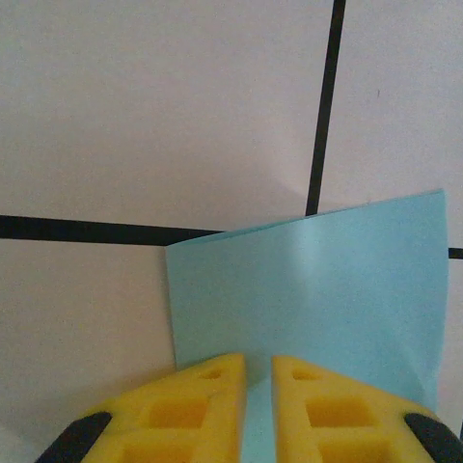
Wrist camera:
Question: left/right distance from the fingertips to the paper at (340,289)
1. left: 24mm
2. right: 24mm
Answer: 2.

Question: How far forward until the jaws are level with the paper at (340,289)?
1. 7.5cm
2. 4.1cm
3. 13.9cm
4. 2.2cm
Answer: 4.

